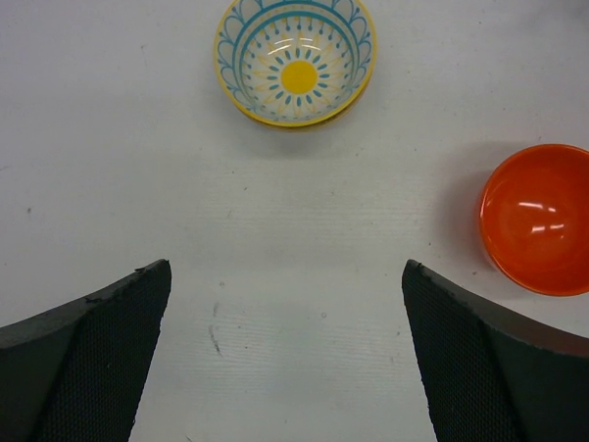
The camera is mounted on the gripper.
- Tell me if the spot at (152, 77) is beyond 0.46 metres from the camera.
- No.
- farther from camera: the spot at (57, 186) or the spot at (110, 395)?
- It would be the spot at (57, 186).
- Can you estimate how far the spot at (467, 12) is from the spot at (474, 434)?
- The distance is about 0.374 metres.
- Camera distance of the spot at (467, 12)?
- It's roughly 0.347 metres from the lens.
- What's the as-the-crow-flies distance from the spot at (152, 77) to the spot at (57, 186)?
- That's roughly 0.134 metres.
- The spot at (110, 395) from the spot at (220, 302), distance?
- Just about 0.233 metres.
